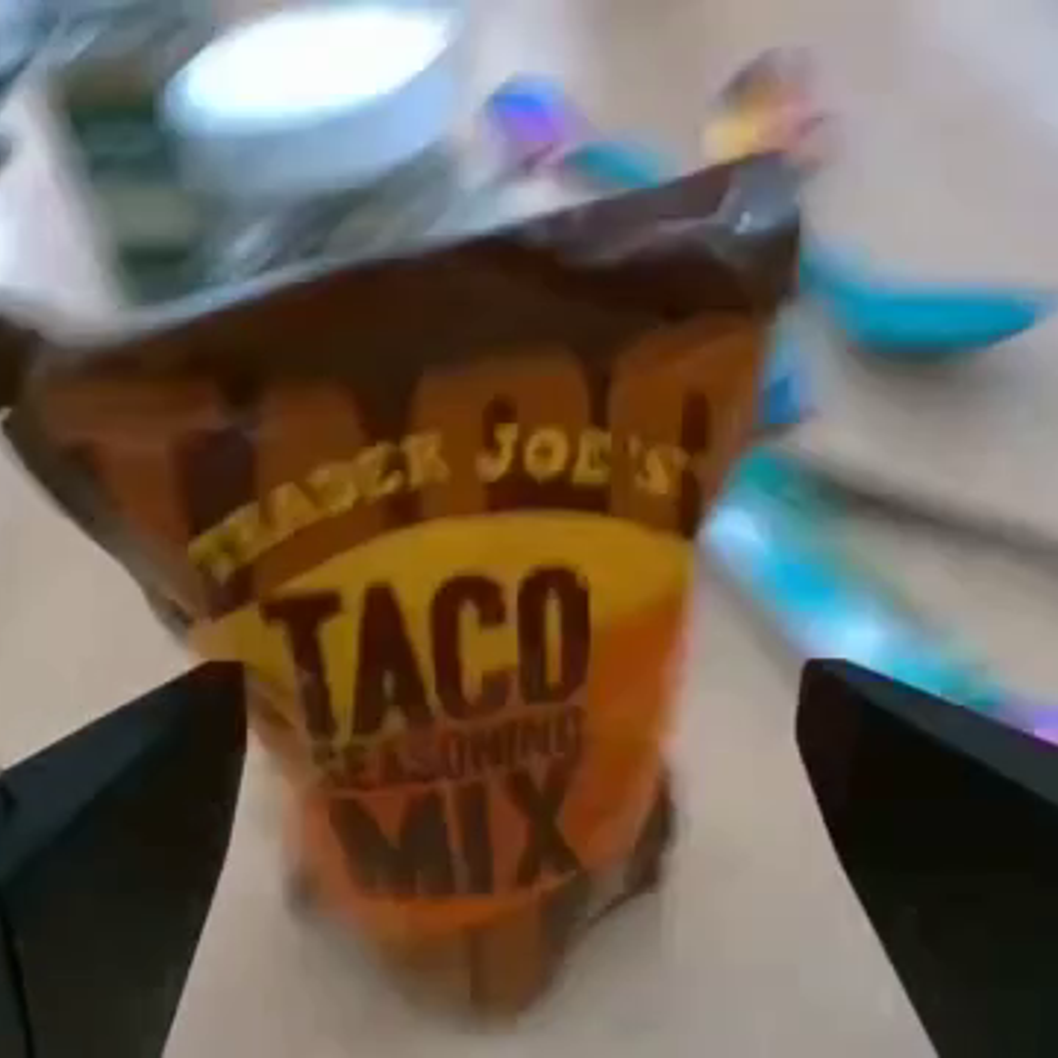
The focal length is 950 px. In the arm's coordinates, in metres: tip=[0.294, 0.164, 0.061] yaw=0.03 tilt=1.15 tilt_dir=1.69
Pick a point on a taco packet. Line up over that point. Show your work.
Taco packet: pixel (468, 574)
Where the gripper would land: (521, 694)
Error right in the image ≈ -0.003 m
Error up in the image ≈ -0.001 m
Image right, in the arm's axes = (cos(yaw), sin(yaw)) = (cos(0.03), sin(0.03)) = (1.000, 0.030)
Image up, in the arm's axes = (-sin(yaw), cos(yaw)) = (-0.030, 1.000)
Move = error right × image right + error up × image up = -0.003 × (1.000, 0.030) + (-0.001) × (-0.030, 1.000) = (-0.003, -0.001) m
Goal = tip + move = (0.294, 0.164) + (-0.003, -0.001) = (0.291, 0.163) m
Length of the move = √((-0.003)² + (-0.001)²) = 0.003 m
Lined up before the move (within 0.02 m)? 0.003 < 0.02, so yes
